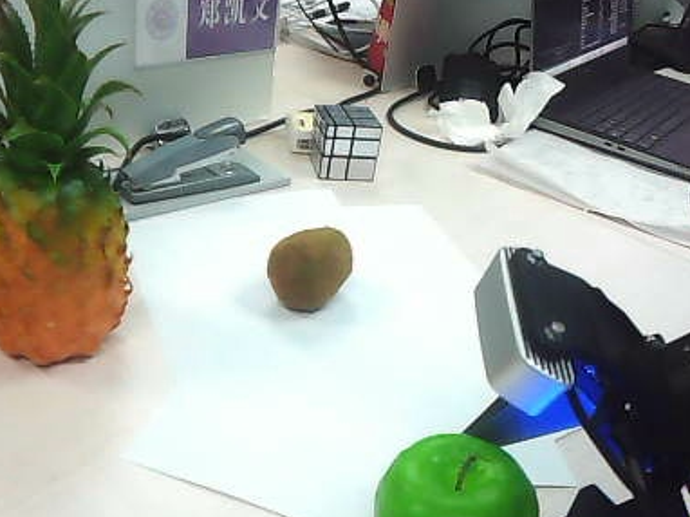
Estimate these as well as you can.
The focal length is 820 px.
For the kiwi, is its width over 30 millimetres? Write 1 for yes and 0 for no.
1
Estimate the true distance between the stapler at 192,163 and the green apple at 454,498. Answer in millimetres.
My estimate is 456 millimetres.
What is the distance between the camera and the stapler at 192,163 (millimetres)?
It's roughly 737 millimetres from the lens.
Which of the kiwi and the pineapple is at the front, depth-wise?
I'd say the pineapple.
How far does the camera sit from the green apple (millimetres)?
Close to 379 millimetres.
